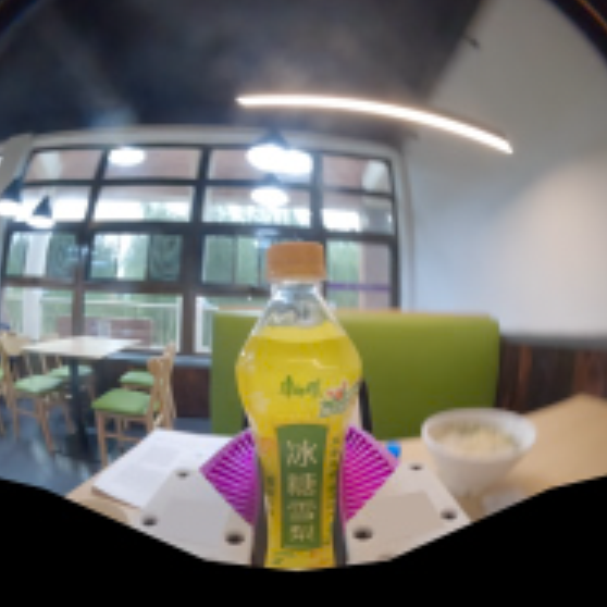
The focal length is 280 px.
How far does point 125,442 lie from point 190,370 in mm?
943

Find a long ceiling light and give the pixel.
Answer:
(373, 112)

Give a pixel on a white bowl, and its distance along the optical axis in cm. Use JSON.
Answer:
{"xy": [474, 445], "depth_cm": 32.3}

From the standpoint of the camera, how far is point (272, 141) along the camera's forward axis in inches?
66.68

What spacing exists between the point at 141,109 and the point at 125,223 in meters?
1.446

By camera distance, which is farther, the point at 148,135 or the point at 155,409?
the point at 148,135

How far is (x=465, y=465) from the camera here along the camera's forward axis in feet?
0.855

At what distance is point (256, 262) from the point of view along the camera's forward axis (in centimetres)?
294.8

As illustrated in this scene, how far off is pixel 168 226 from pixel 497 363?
314.2cm

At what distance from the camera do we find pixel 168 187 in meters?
2.777

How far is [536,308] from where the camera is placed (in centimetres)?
112.8

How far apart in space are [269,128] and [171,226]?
62.43 inches

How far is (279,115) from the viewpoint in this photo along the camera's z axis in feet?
9.120

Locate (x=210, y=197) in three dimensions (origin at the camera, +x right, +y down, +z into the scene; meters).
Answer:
(-1.016, -1.173, 2.871)

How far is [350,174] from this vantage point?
3151mm

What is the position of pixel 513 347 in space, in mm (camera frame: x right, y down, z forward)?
(1019, 203, 1083)

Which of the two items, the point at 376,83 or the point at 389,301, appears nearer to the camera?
the point at 376,83

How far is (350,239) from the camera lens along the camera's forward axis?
10.209 feet
